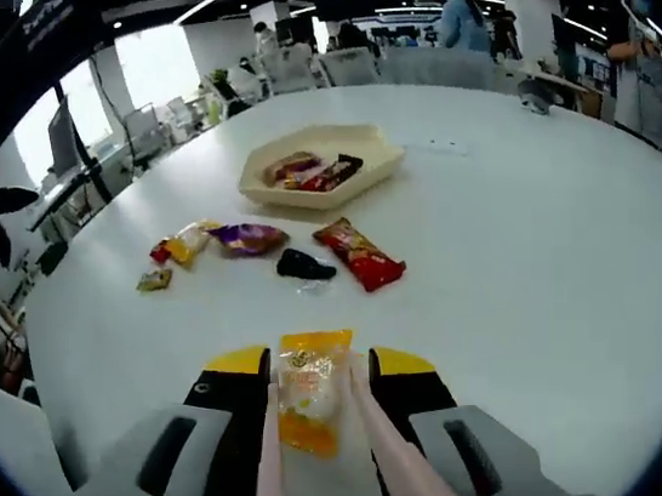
If you walked around to the far side and faced the camera, would the purple packet @ (250, 237) be on your right or left relative to the red packet @ (359, 254)?
right
In a mirrored, selfie-style preview of this shot, which way from the red packet @ (359, 254) is the purple packet @ (250, 237): right or left?
right
